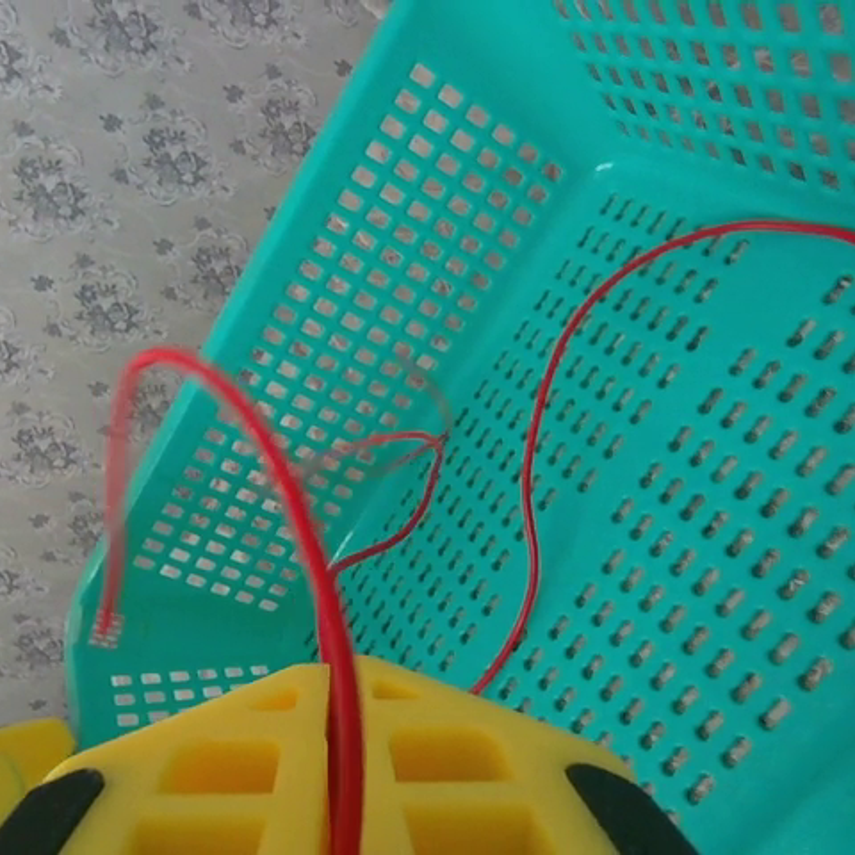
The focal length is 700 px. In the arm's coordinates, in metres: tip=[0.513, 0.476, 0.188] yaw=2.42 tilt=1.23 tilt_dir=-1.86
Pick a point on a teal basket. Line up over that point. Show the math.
Teal basket: pixel (512, 146)
Where the gripper would land: (794, 775)
Offset right in the image ≈ -0.007 m
Offset up in the image ≈ 0.228 m
Image right, in the arm's axes = (cos(yaw), sin(yaw)) = (cos(2.42), sin(2.42)) = (-0.751, 0.661)
Image up, in the arm's axes = (-sin(yaw), cos(yaw)) = (-0.661, -0.751)
Move = offset right × image right + offset up × image up = -0.007 × (-0.751, 0.661) + 0.228 × (-0.661, -0.751) = (-0.145, -0.176) m
New position = tip + move = (0.513, 0.476) + (-0.145, -0.176) = (0.368, 0.300) m
Length of the move = √((-0.145)² + (-0.176)²) = 0.228 m
Lined up before the move (within 0.02 m)? 0.228 ≥ 0.02, so no
